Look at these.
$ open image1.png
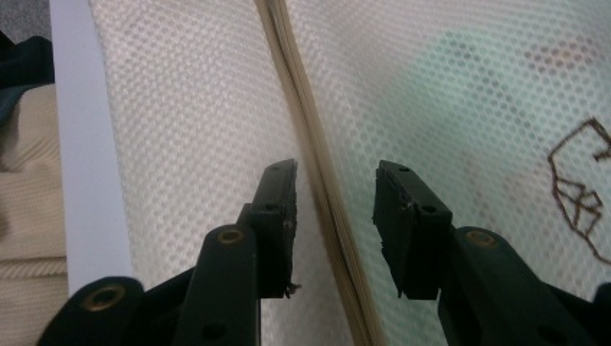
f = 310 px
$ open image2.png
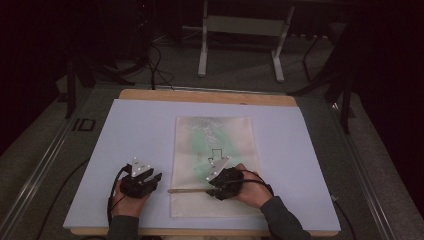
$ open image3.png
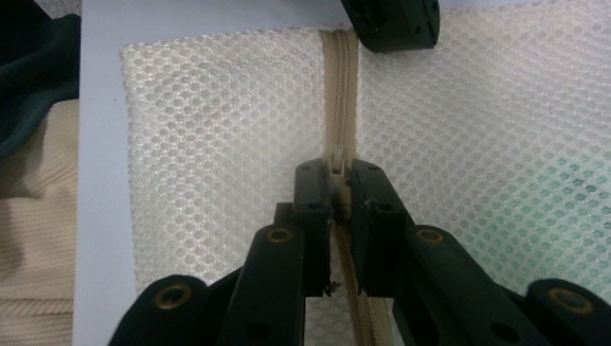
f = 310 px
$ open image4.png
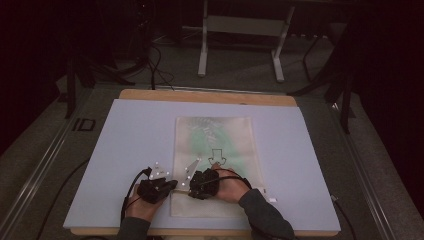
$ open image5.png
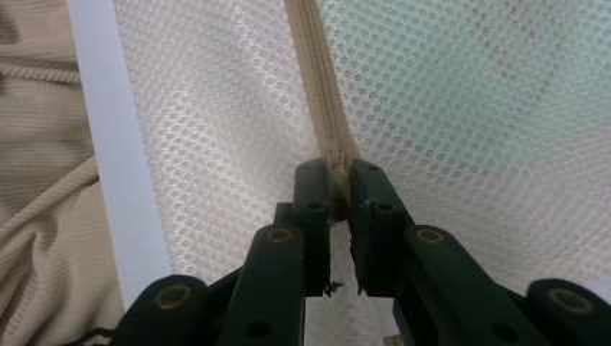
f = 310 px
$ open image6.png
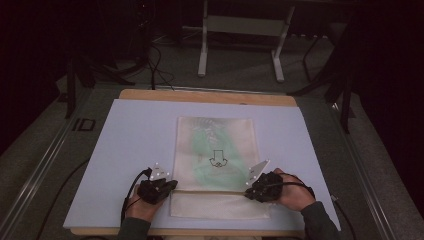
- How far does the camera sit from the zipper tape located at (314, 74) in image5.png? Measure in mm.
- around 119 millimetres
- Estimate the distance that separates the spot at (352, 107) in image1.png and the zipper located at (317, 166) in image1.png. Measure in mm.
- around 31 millimetres
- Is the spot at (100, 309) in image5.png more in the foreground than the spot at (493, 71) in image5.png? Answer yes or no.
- no
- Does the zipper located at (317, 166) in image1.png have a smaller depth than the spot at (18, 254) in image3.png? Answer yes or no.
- yes
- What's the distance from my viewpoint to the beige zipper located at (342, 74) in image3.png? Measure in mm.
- around 121 millimetres
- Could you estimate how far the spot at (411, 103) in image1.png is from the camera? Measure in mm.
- around 146 millimetres
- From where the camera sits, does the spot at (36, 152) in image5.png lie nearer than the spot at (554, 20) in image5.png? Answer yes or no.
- no
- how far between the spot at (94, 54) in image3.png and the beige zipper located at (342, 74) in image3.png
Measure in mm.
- around 103 millimetres
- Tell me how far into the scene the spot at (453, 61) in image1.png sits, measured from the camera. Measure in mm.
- around 150 millimetres
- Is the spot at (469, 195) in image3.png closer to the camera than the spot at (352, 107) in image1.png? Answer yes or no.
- yes
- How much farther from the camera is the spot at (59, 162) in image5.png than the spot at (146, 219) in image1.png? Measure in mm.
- 85 millimetres
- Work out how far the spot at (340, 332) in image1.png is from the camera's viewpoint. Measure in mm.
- around 122 millimetres
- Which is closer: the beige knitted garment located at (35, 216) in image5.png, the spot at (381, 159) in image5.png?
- the spot at (381, 159) in image5.png
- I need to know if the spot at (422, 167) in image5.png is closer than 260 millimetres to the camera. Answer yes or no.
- yes
